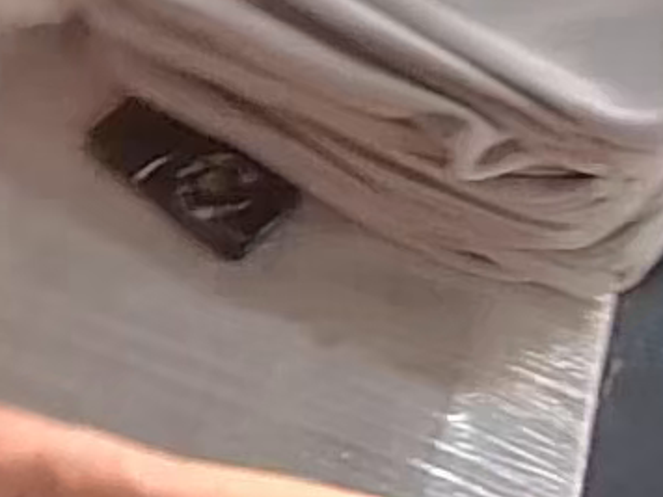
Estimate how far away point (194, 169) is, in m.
0.855
